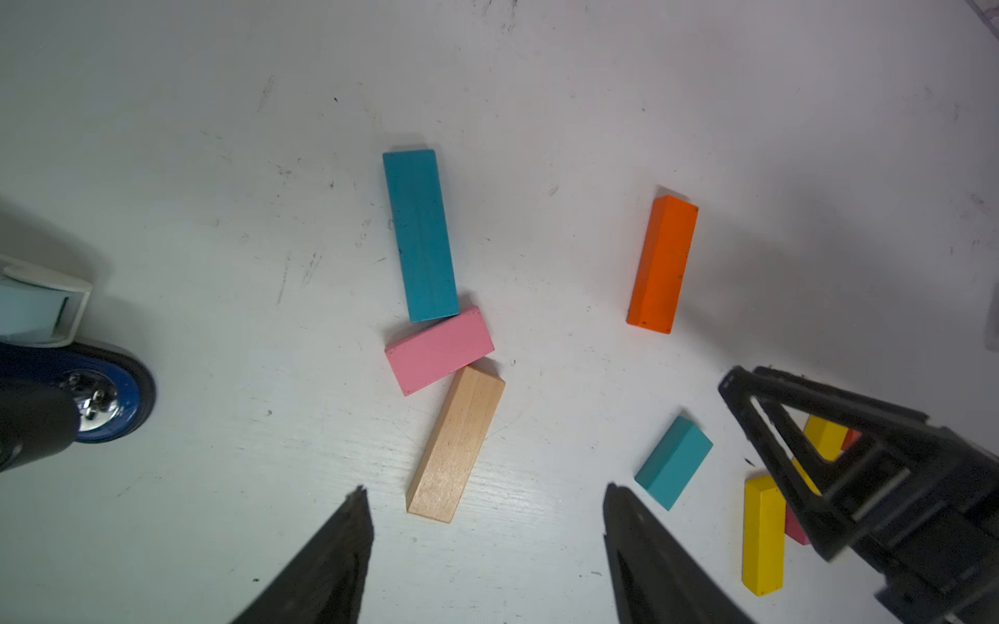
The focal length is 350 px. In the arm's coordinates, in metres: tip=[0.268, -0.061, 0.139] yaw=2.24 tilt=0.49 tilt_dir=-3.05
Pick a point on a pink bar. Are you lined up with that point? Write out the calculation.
Pink bar: pixel (432, 354)
Where the gripper would land: (439, 386)
Error right in the picture ~ -0.004 m
Error up in the picture ~ 0.017 m
Picture right, in the arm's axes = (cos(yaw), sin(yaw)) = (cos(2.24), sin(2.24)) = (-0.620, 0.784)
Picture up, in the arm's axes = (-sin(yaw), cos(yaw)) = (-0.784, -0.620)
Move = error right * picture right + error up * picture up = -0.004 * (-0.620, 0.784) + 0.017 * (-0.784, -0.620) = (-0.011, -0.014) m
Goal = tip + move = (0.268, -0.061) + (-0.011, -0.014) = (0.257, -0.075) m
Distance to move = sqrt((-0.011)**2 + (-0.014)**2) = 0.018 m
Lined up (within 0.02 m)? 0.018 < 0.02, so yes
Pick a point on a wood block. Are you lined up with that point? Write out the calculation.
Wood block: pixel (463, 421)
Where the gripper would land: (439, 386)
Error right in the picture ~ 0.014 m
Error up in the picture ~ -0.023 m
Picture right, in the arm's axes = (cos(yaw), sin(yaw)) = (cos(2.24), sin(2.24)) = (-0.620, 0.784)
Picture up, in the arm's axes = (-sin(yaw), cos(yaw)) = (-0.784, -0.620)
Move = error right * picture right + error up * picture up = 0.014 * (-0.620, 0.784) + (-0.023) * (-0.784, -0.620) = (0.009, 0.025) m
Goal = tip + move = (0.268, -0.061) + (0.009, 0.025) = (0.277, -0.036) m
Distance to move = sqrt(0.009**2 + 0.025**2) = 0.027 m
Lined up (within 0.02 m)? 0.027 >= 0.02, so no
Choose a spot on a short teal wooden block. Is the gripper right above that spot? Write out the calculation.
Short teal wooden block: pixel (678, 456)
Where the gripper would land: (439, 386)
Error right in the picture ~ 0.179 m
Error up in the picture ~ -0.066 m
Picture right, in the arm's axes = (cos(yaw), sin(yaw)) = (cos(2.24), sin(2.24)) = (-0.620, 0.784)
Picture up, in the arm's axes = (-sin(yaw), cos(yaw)) = (-0.784, -0.620)
Move = error right * picture right + error up * picture up = 0.179 * (-0.620, 0.784) + (-0.066) * (-0.784, -0.620) = (-0.059, 0.181) m
Goal = tip + move = (0.268, -0.061) + (-0.059, 0.181) = (0.209, 0.120) m
Distance to move = sqrt((-0.059)**2 + 0.181**2) = 0.190 m
Lined up (within 0.02 m)? 0.190 >= 0.02, so no
